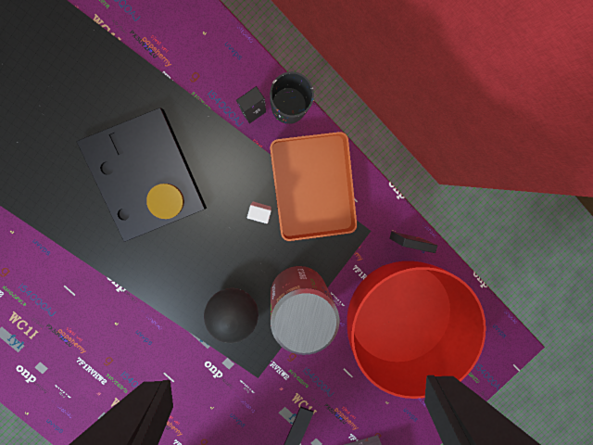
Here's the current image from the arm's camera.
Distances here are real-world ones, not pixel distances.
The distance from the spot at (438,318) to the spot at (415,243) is 13.6 cm.
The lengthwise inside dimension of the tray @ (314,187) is 12.0 cm.
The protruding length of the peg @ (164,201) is 1.0 cm.
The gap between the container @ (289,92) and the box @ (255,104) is 0.6 cm.
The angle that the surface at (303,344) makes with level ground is 0°.
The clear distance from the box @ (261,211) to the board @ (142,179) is 5.4 cm.
